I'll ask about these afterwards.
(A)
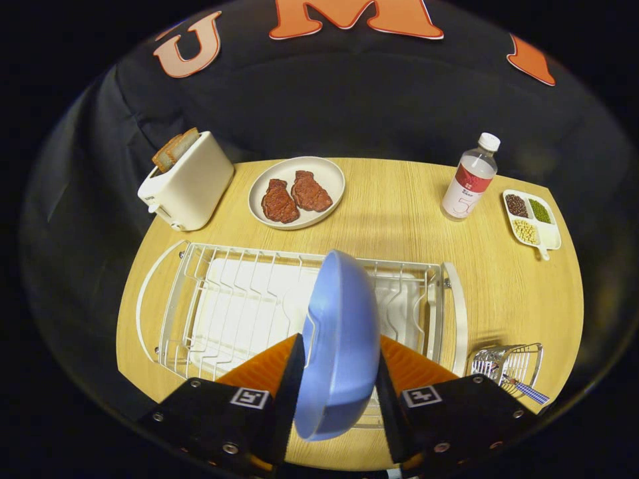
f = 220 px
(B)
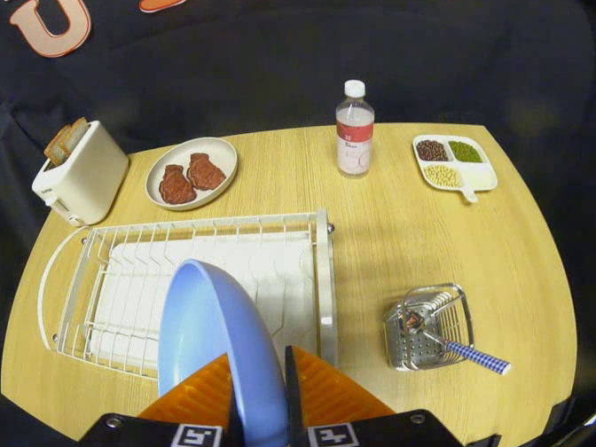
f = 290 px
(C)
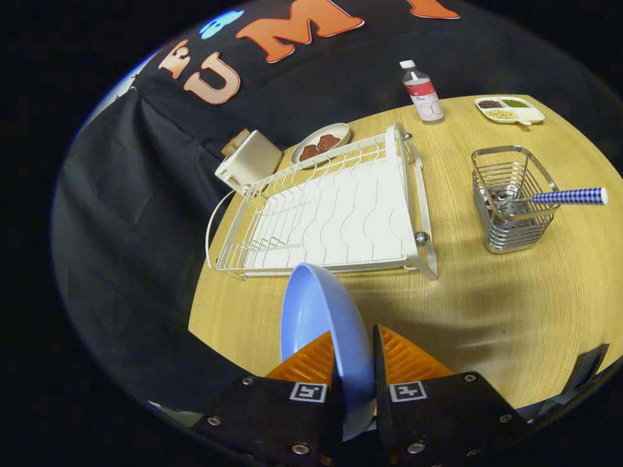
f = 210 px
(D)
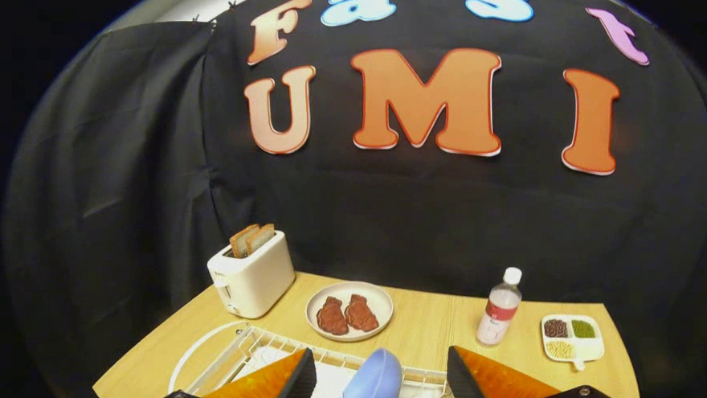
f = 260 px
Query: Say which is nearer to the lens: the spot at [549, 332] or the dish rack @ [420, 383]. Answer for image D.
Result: the dish rack @ [420, 383]
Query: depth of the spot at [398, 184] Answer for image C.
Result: 167 mm
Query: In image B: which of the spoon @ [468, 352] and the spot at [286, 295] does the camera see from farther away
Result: the spot at [286, 295]
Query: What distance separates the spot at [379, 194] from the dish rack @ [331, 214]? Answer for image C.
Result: 93 mm
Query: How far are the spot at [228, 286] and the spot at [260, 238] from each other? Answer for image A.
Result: 111 mm
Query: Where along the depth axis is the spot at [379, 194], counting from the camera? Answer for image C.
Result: 325 mm
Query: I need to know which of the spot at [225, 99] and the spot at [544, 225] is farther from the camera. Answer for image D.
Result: the spot at [225, 99]
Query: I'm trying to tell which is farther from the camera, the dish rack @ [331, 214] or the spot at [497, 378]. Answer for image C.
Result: the dish rack @ [331, 214]
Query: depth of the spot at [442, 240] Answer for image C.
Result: 226 mm
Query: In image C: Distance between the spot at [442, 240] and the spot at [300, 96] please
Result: 700 mm
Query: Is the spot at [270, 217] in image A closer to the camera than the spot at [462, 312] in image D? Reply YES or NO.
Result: YES
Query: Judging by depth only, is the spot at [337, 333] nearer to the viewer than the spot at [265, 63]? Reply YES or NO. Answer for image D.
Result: YES
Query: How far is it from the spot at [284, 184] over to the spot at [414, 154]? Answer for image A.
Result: 335 mm
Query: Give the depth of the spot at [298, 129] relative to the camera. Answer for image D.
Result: 727 mm
